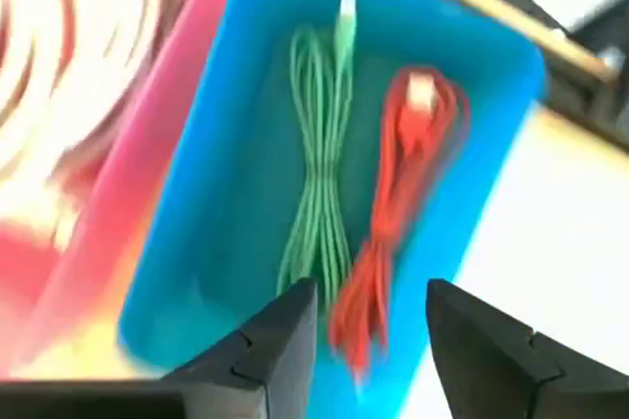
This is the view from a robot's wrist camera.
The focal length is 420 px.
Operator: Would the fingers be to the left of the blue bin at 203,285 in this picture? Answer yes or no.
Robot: no
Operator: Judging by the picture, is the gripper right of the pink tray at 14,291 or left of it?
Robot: right
